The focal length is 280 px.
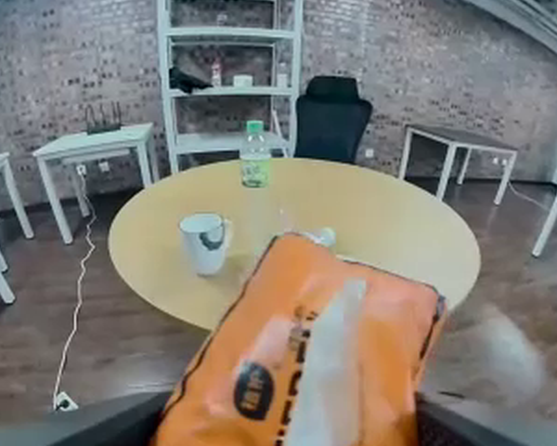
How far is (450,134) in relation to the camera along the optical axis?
9.205 feet

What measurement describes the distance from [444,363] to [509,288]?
3.250ft

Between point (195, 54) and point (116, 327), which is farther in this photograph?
point (195, 54)

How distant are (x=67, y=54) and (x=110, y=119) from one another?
745mm

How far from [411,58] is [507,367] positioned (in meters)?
3.124

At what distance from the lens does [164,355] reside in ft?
3.717

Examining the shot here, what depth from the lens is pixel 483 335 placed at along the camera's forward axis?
1236 mm

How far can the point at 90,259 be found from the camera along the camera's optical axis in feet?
5.869

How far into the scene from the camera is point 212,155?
2.806 meters

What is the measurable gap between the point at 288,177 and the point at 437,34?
3.199 metres

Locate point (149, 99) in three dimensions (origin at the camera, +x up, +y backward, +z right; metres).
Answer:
(1.177, -2.435, -1.204)

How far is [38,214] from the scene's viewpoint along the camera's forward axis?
2459 mm

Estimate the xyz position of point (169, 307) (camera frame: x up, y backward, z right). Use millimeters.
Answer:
(-130, -411, -172)

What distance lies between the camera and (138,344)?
1179 mm

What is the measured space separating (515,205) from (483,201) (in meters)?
0.559

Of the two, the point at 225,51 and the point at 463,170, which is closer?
the point at 225,51

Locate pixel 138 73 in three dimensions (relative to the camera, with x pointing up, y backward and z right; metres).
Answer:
(1.394, -2.309, -1.278)

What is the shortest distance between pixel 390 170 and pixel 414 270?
3.158 m

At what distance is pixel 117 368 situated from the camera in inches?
41.29

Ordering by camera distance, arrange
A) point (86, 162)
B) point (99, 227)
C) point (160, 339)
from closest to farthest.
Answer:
point (160, 339), point (99, 227), point (86, 162)

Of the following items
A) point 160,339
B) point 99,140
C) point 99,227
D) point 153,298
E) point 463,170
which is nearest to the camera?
point 153,298

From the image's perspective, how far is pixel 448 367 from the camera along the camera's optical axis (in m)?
1.080

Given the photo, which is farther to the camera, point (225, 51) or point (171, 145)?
point (225, 51)
